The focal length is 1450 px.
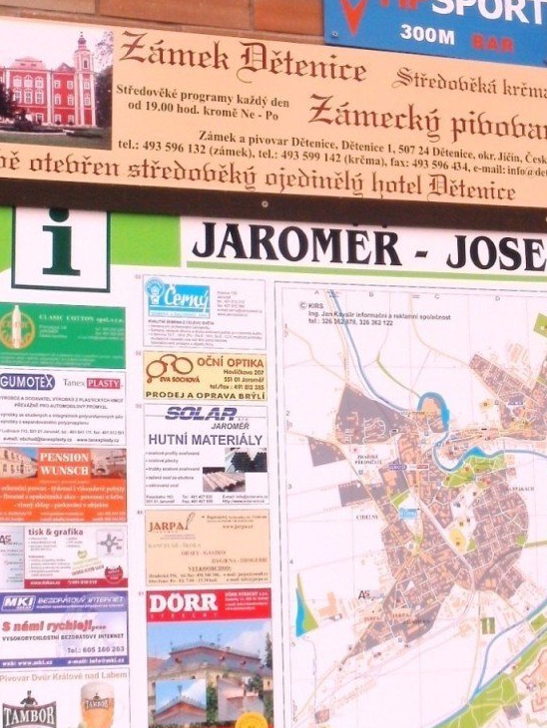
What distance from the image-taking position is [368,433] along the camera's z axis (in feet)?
9.64

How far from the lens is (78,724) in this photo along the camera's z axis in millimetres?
2703

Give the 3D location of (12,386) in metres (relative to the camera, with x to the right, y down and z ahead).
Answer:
(-0.48, 0.04, 2.71)

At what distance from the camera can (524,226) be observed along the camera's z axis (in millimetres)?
3084

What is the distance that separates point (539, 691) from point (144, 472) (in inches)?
37.4

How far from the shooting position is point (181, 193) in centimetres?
283

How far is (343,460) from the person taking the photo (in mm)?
2915

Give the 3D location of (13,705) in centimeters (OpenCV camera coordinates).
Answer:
(-46, 60, 267)

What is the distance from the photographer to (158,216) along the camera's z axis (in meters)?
2.83

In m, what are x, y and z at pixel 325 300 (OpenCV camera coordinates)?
(0.11, -0.13, 2.93)

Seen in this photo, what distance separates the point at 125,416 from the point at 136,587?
1.04ft

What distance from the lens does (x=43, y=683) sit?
2.69 metres

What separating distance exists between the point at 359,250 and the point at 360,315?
0.44 feet

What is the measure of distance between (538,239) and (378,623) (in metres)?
0.89

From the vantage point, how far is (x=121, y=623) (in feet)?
8.99

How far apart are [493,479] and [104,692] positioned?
896mm

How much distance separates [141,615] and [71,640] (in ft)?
0.44

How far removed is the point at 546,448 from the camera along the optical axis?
308cm
